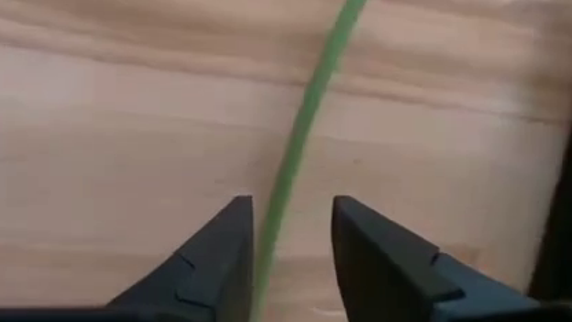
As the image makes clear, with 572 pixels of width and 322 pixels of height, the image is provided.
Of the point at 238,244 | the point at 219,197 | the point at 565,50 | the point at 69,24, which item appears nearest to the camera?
the point at 238,244

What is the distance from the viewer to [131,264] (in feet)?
0.424

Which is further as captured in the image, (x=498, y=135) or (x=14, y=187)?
(x=498, y=135)

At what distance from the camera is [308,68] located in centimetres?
13.0

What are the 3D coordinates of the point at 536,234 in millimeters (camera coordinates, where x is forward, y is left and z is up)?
(171, -92, -27)

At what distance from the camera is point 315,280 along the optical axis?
14.8cm

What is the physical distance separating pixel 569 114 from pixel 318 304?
10.9 centimetres

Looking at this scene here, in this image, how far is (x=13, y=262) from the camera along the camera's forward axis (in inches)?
4.70

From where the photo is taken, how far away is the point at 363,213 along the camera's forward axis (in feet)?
0.314

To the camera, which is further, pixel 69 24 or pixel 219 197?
pixel 219 197

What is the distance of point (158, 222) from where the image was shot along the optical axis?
0.129 meters

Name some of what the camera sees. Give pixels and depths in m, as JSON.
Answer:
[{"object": "thin green stem", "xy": [323, 70], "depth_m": 0.132}]

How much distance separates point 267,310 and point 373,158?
2.32 inches

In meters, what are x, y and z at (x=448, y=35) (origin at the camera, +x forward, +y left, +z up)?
(0.140, -0.050, 0.039)

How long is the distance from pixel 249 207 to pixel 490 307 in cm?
5.2

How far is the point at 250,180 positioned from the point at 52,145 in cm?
5.6

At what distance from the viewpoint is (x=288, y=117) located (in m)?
0.132

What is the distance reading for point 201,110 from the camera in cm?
12.4
